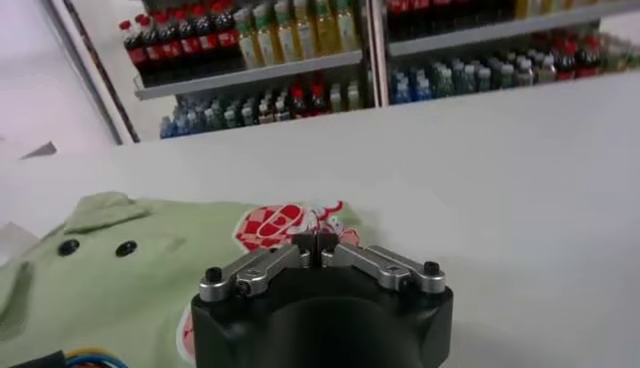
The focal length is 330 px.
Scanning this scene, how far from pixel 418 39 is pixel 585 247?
3.537 feet

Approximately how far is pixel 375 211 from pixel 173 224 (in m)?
0.184

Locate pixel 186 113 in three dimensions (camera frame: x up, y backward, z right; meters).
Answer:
(0.328, -1.458, -0.606)

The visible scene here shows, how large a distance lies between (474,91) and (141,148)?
1.136 m

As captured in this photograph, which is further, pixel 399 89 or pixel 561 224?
pixel 399 89

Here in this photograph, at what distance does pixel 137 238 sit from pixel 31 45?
229.6 centimetres

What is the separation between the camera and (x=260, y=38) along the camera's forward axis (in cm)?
118.3

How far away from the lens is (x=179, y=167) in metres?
0.418

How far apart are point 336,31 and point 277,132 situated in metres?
0.862

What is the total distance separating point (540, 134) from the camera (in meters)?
0.336

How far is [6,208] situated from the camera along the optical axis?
40.4 cm

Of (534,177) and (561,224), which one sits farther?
(534,177)

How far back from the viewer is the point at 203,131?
137.6cm

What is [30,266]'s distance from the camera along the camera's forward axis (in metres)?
0.291

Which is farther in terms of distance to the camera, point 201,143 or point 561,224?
point 201,143

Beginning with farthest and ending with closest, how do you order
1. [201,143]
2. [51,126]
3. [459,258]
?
1. [51,126]
2. [201,143]
3. [459,258]

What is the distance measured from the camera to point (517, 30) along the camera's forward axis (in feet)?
3.615

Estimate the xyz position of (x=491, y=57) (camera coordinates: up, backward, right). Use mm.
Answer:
(515, -1301, 663)

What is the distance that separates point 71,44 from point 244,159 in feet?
6.955

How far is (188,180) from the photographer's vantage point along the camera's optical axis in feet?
1.259

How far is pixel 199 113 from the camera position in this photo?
135.8 cm

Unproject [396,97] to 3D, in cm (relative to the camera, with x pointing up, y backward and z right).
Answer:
(33.6, -123.2, 27.0)

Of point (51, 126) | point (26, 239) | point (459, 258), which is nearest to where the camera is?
point (459, 258)
